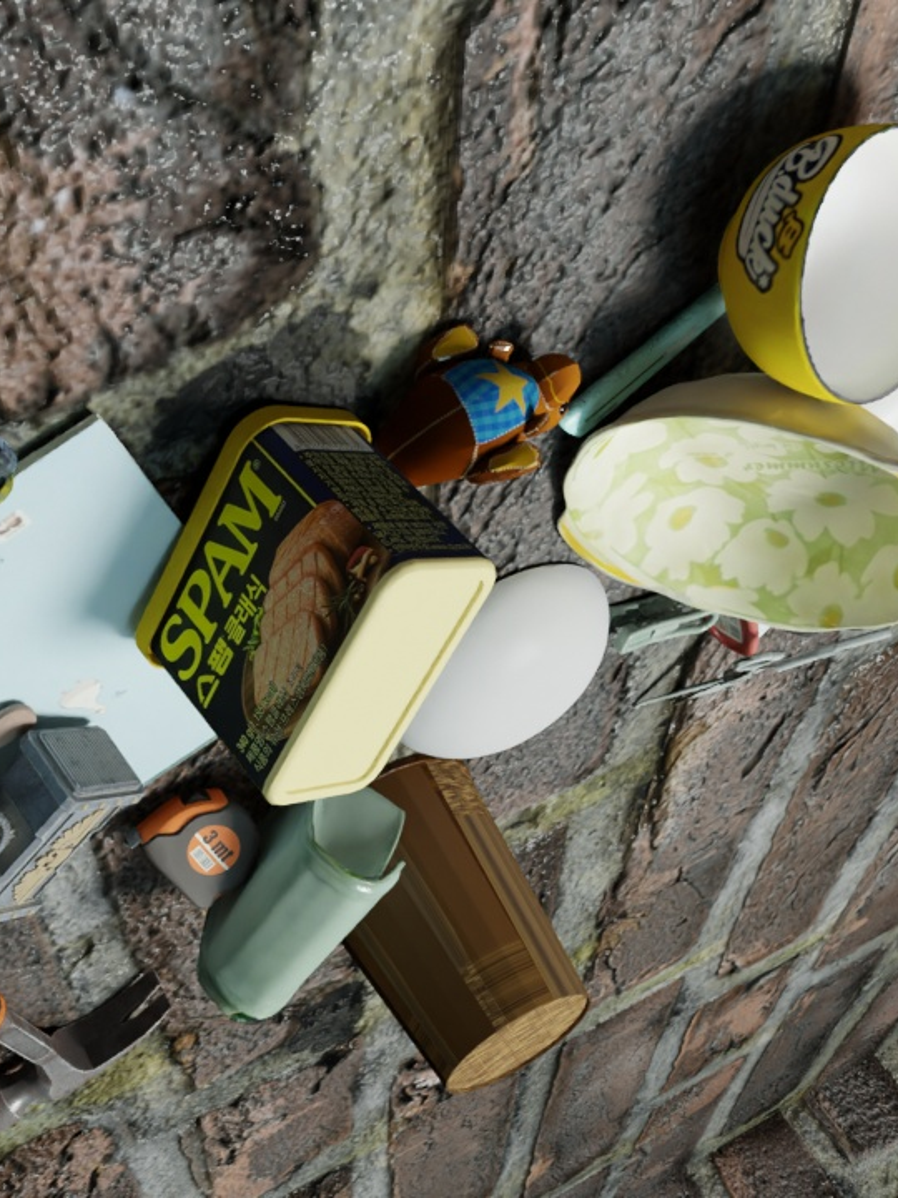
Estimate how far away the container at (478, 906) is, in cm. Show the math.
Opposite edges: (375, 779), (527, 1062)
Physical size across the view ≈ 19.6 cm
Size in pixels = √((527 − 375)² + (1062 − 779)²) = 321 px
Focal length ≈ 1530 px
Distance from the camera = focal length × physical size / size in pixels = 1530 × 19.6 / 321 = 93.4 cm
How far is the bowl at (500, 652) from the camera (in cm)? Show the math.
Opposite edges: (580, 565), (460, 760)
Physical size across the view ≈ 13.1 cm
Size in pixels = √((580 − 460)² + (760 − 565)²) = 229 px
Distance from the camera = focal length × physical size / size in pixels = 1530 × 13.1 / 229 = 87.5 cm
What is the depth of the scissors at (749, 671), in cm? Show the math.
Opposite edges: (638, 700), (892, 629)
Physical size across the view ≈ 17.3 cm
Size in pixels = √((892 − 638)² + (700 − 629)²) = 264 px
Distance from the camera = focal length × physical size / size in pixels = 1530 × 17.3 / 264 = 100.3 cm
